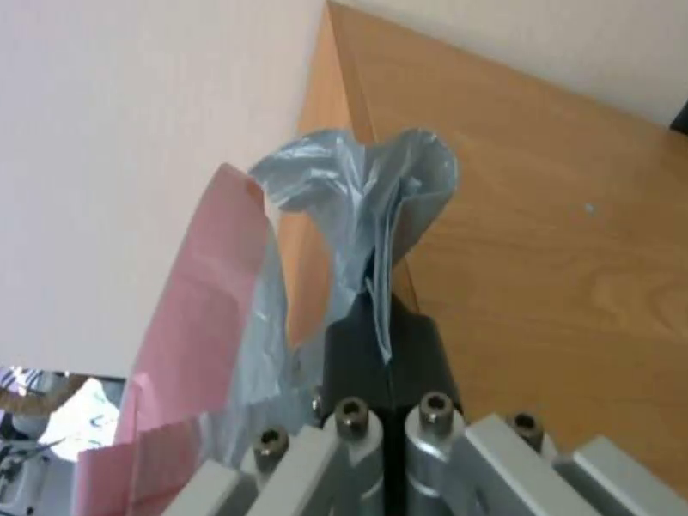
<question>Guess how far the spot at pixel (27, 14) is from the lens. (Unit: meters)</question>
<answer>0.327</answer>
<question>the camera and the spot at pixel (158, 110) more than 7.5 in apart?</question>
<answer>Yes</answer>
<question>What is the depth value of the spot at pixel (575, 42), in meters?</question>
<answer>0.435</answer>
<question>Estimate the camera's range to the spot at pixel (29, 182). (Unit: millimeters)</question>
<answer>399</answer>
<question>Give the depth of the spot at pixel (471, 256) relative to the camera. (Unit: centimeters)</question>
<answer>20.4</answer>
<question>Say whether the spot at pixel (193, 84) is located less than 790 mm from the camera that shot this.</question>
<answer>Yes</answer>
